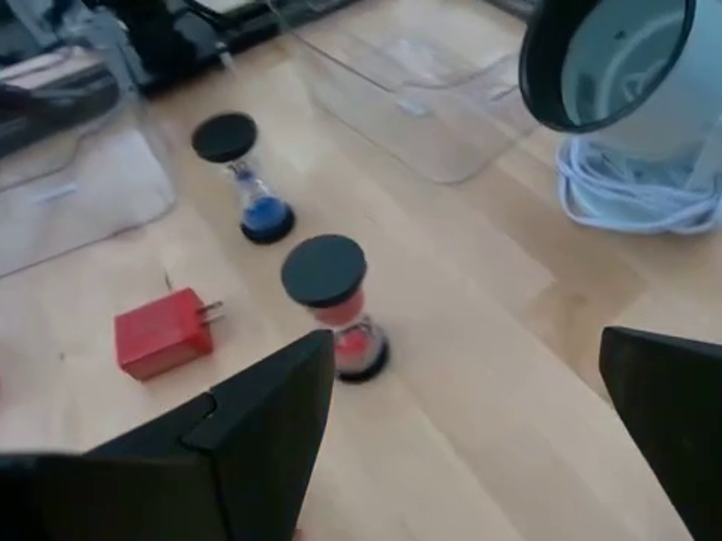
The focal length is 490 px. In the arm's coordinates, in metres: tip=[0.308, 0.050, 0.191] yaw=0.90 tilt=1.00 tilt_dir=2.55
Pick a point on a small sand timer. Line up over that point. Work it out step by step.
Small sand timer: at (224, 136)
Where the gripper would land: (490, 520)
Gap right in the image ≈ -0.168 m
Gap up in the image ≈ 0.228 m
Image right, in the arm's axes = (cos(yaw), sin(yaw)) = (cos(0.90), sin(0.90)) = (0.622, 0.783)
Image up, in the arm's axes = (-sin(yaw), cos(yaw)) = (-0.783, 0.622)
Move = gap right · image right + gap up · image up = -0.168 · (0.622, 0.783) + 0.228 · (-0.783, 0.622) = (-0.283, 0.010) m
Goal = tip + move = (0.308, 0.050) + (-0.283, 0.010) = (0.025, 0.060) m
Distance to move = √((-0.283)² + 0.010²) = 0.283 m
Lined up already (within 0.02 m)? 0.283 ≥ 0.02, so no
